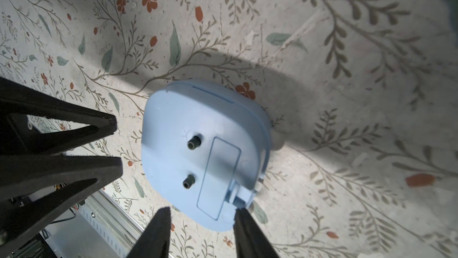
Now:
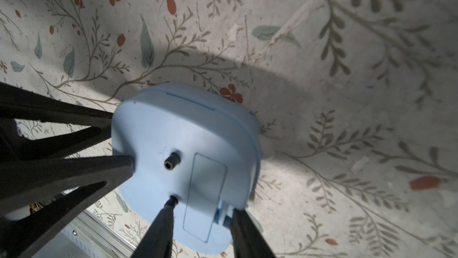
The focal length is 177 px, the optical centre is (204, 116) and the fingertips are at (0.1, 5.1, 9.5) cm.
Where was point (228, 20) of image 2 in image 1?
[246, 27]
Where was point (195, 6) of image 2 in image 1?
[218, 15]
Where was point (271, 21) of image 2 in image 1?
[283, 29]
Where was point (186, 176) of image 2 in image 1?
[204, 157]
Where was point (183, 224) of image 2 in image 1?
[197, 203]
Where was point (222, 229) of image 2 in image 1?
[232, 207]
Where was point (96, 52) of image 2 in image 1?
[131, 51]
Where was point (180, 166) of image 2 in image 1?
[200, 148]
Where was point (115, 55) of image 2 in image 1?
[147, 53]
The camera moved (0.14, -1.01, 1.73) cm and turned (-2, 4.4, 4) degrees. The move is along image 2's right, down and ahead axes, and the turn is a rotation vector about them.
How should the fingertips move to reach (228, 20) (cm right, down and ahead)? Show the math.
In image 1: (246, 27)
Lens distortion: small
With the camera's turn undone = (246, 27) rotated by (2, -4.4, -4) degrees = (226, 18)
Shift in x = 226 - 228 = -2 px, too small to triangulate
Estimated depth ≈ 9.8 cm
Right of the camera ≈ 1.3 cm
Down from the camera ≈ -5.0 cm
From the fingertips = (right, down, depth) - fingertips = (1.3, -5.0, 9.8) - (0.1, 5.1, 9.5) = (1.2, -10.1, 0.3) cm
Between the fingers? no
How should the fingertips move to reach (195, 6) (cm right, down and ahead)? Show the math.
In image 1: (218, 15)
Lens distortion: small
With the camera's turn undone = (218, 15) rotated by (2, -4.4, -4) degrees = (197, 7)
Shift in x = 197 - 195 = 2 px, too small to triangulate
Estimated depth ≈ 10.2 cm
Right of the camera ≈ -0.5 cm
Down from the camera ≈ -5.9 cm
From the fingertips = (right, down, depth) - fingertips = (-0.5, -5.9, 10.2) - (0.1, 5.1, 9.5) = (-0.6, -11.0, 0.7) cm
Between the fingers? no
